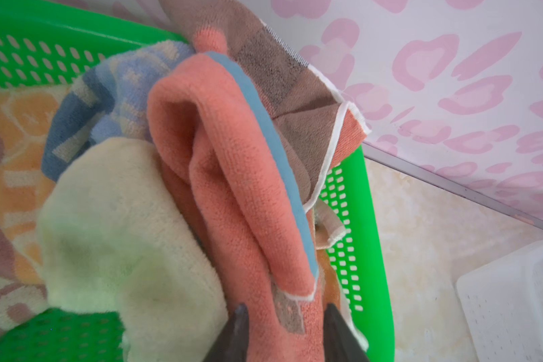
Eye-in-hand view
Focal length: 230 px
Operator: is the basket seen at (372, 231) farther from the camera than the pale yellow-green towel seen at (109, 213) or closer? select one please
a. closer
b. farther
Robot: b
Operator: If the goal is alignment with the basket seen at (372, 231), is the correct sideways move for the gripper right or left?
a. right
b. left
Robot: a
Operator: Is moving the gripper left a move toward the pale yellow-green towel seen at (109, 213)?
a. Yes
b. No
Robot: a
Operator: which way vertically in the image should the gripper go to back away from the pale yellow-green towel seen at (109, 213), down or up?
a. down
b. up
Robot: a
